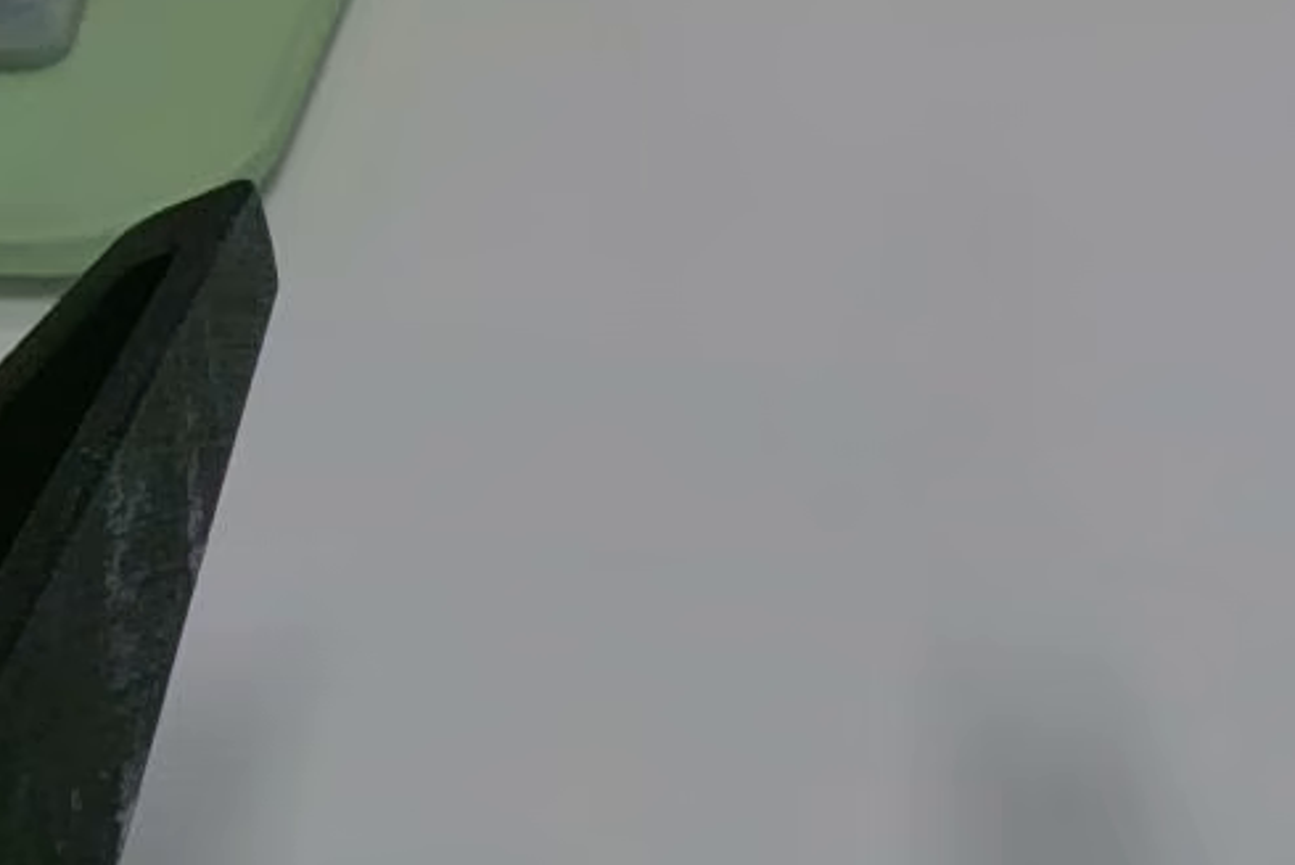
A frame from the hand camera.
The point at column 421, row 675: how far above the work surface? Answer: It's 0.0 centimeters up.
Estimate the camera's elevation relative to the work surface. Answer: The camera is at 19.0 centimeters.
